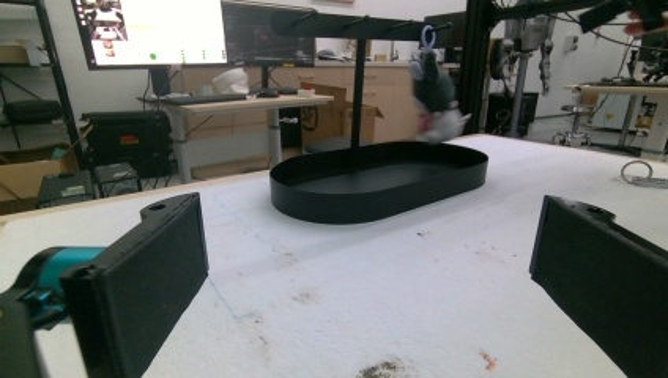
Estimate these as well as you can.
Operator: Could you work out the distance between the surface at (194, 306) and the surface at (511, 348)? Use a full sentence.
Robot: As the crow flies, the surface at (194, 306) to the surface at (511, 348) is 7.1 inches.
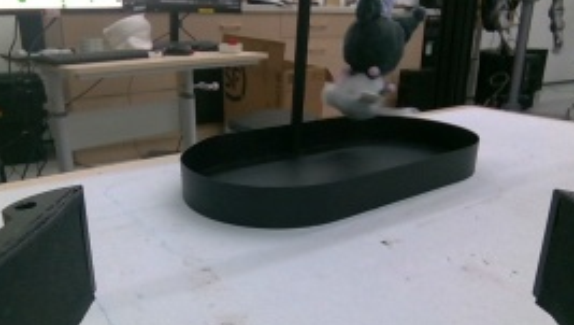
Operator: Could you work out the distance between the surface at (297, 190) and the surface at (506, 143)? Use a full sentence.
Robot: As the crow flies, the surface at (297, 190) to the surface at (506, 143) is 13.6 inches.
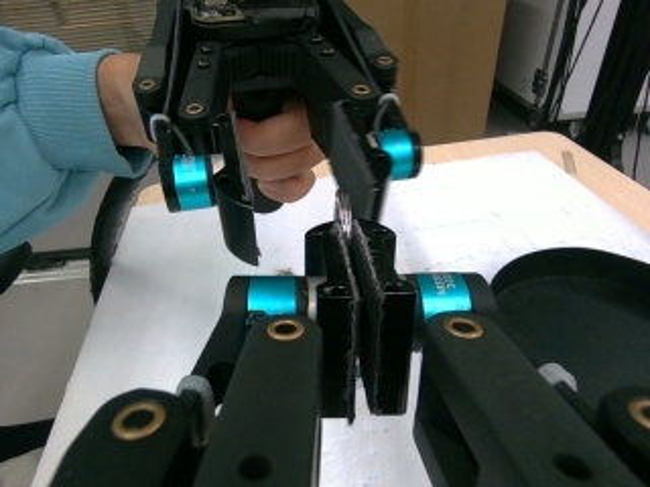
Operator: Could you work out the distance between the surface at (206, 67) and the surface at (41, 303)? Use a full sentence.
Robot: As the crow flies, the surface at (206, 67) to the surface at (41, 303) is 61.2 inches.
